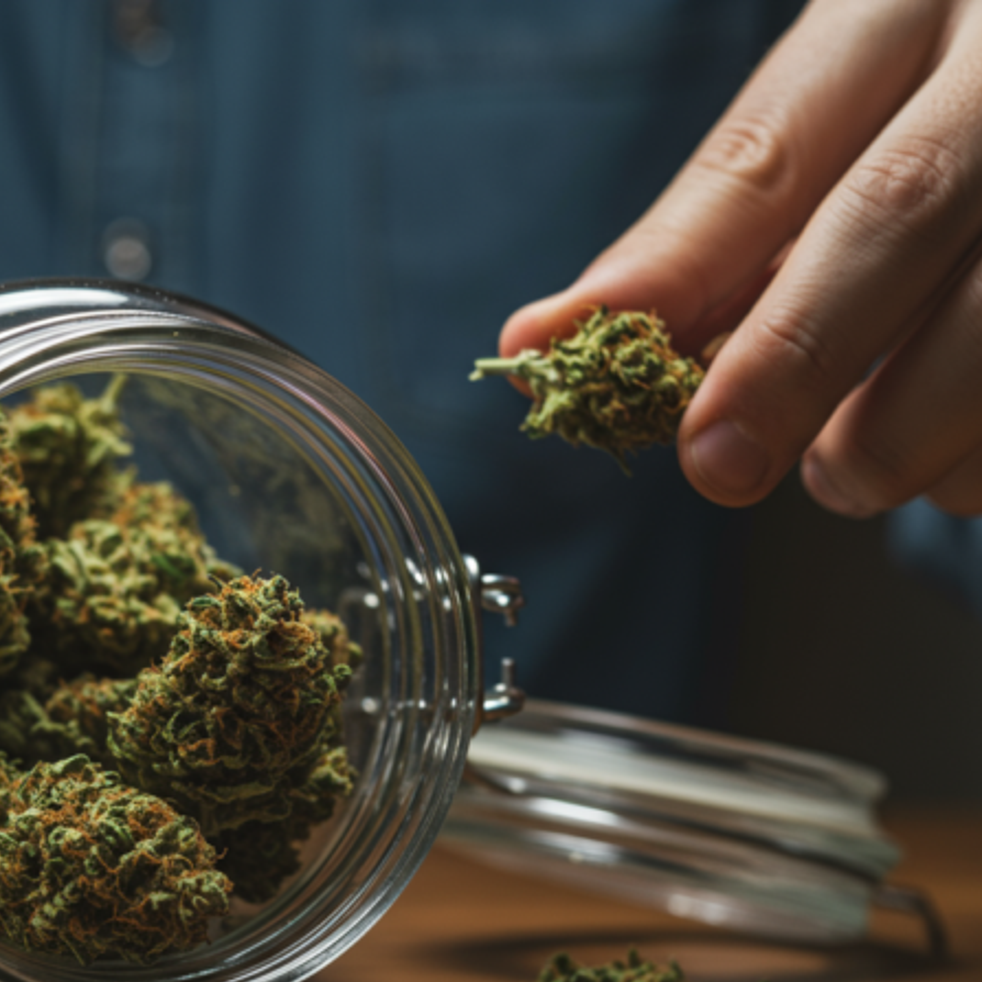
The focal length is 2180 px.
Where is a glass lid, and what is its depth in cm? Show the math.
Location: (684, 820)
Edges: (469, 772), (921, 895)
Span in pixels = √((921 − 469)² + (895 − 772)²) = 468 px
True span ≈ 8.1 cm
Depth = focal length × true span / span in pixels = 2180 × 8.1 / 468 = 37.7 cm
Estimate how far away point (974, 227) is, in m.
0.331
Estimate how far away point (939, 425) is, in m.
0.338
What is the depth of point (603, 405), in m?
0.326
